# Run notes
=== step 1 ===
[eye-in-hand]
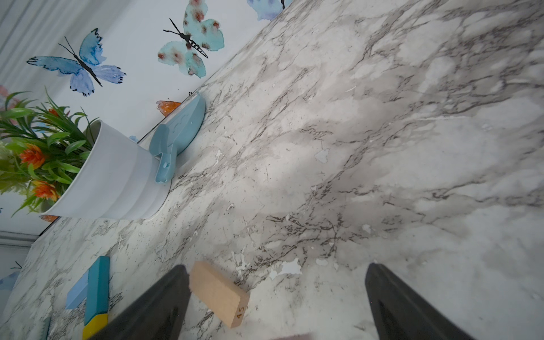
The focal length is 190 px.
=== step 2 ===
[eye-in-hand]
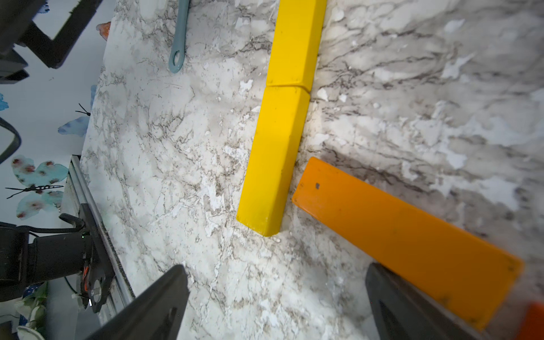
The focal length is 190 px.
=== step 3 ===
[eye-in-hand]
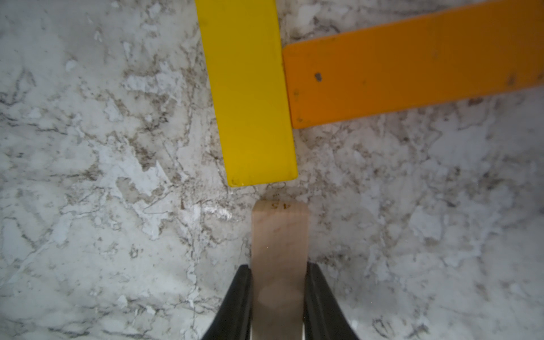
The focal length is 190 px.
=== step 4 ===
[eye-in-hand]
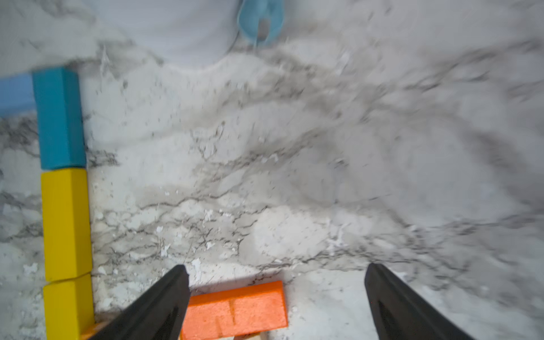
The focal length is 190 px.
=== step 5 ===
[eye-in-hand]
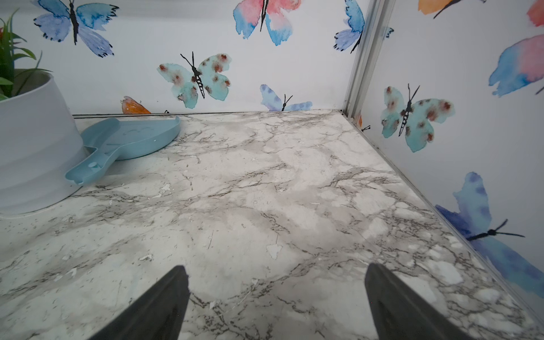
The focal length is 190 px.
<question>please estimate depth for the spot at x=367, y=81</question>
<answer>17.5 in</answer>
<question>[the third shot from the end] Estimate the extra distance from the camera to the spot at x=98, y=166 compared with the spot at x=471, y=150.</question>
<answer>0.8 in</answer>
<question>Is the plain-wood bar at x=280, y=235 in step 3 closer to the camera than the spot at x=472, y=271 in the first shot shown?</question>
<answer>Yes</answer>
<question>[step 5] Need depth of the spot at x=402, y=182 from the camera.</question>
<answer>11.4 in</answer>
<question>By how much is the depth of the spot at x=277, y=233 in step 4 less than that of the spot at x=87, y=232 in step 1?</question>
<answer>10.0 in</answer>
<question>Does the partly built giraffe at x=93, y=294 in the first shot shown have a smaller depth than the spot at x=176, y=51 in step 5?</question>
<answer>Yes</answer>
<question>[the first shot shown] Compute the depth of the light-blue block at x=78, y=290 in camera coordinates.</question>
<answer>12.6 in</answer>
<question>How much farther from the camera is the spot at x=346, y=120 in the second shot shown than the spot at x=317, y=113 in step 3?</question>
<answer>1.6 in</answer>
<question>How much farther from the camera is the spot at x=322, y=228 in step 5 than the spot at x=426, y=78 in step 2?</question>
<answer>5.0 in</answer>
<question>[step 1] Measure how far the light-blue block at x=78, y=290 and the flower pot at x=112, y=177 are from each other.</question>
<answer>9.1 in</answer>
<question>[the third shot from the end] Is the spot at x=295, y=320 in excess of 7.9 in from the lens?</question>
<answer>No</answer>
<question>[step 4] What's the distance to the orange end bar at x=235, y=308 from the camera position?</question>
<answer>6.2 in</answer>
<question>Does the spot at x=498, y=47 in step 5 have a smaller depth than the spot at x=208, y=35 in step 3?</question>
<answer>No</answer>
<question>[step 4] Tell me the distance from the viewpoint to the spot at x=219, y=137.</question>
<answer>7.2 in</answer>
